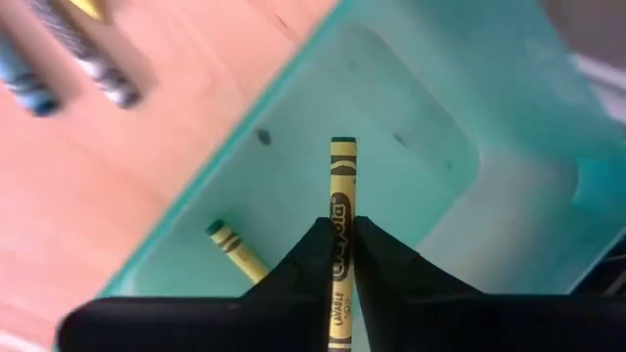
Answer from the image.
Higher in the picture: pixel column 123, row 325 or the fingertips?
The fingertips
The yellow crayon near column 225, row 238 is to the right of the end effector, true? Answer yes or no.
No
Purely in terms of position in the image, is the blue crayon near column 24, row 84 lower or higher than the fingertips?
Higher
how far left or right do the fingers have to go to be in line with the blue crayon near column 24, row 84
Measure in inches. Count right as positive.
-4.5
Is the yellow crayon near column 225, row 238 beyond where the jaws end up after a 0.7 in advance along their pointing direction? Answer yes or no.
Yes
